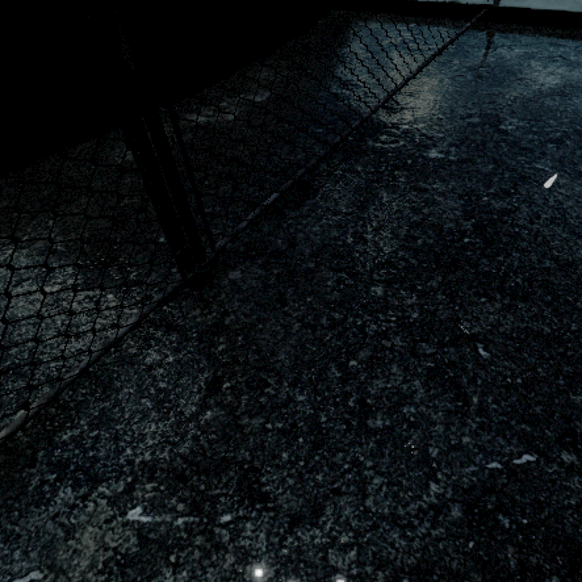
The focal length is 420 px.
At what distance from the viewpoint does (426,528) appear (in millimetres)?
1298

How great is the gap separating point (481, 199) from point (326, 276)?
3.53 feet

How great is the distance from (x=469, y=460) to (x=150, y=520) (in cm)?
109

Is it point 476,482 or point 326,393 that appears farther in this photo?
point 326,393

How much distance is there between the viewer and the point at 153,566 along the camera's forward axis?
129 centimetres

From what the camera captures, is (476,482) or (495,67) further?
(495,67)

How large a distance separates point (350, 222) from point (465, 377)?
1.08 meters

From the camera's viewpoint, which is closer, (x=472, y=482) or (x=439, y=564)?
(x=439, y=564)

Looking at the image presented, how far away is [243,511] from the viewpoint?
1.37 meters

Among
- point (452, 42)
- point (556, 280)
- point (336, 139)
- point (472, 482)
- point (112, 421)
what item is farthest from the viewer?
point (452, 42)

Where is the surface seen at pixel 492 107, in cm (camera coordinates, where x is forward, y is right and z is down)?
(316, 153, -139)

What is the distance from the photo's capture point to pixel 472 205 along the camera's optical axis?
92.9 inches

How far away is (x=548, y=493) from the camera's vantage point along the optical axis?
1.39 meters

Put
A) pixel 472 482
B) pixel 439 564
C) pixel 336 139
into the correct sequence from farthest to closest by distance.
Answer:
1. pixel 336 139
2. pixel 472 482
3. pixel 439 564

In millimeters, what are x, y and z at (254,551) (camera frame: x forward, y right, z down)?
(1285, -111, 801)

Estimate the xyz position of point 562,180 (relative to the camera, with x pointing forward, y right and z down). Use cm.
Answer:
(248, 164, -66)

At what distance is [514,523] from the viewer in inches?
52.1

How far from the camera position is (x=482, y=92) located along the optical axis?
3.35 m

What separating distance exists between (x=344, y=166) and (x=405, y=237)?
31.7 inches

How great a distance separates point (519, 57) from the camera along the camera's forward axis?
378 cm

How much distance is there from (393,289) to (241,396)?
861mm

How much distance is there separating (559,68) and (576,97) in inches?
23.0

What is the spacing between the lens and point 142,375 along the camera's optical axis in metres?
1.78
